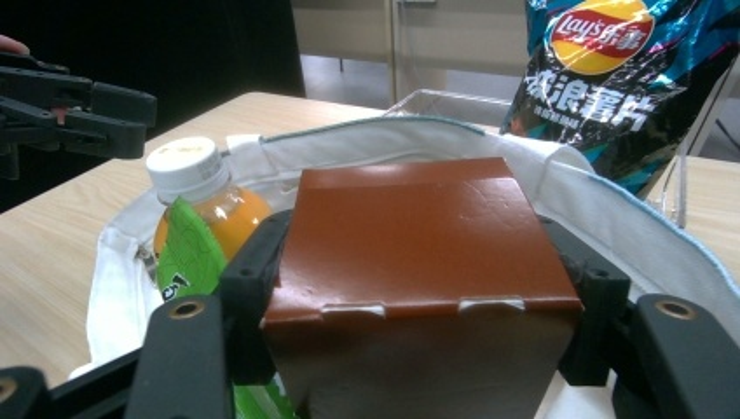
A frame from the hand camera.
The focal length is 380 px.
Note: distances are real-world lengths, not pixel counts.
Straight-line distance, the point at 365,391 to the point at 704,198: 437 millimeters.
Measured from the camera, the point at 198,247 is 137 millimeters away.
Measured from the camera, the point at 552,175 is 155 millimeters away.
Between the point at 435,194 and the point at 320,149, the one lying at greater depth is the point at 320,149.
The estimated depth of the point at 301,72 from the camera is 1466 millimeters.
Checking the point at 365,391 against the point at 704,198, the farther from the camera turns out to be the point at 704,198.
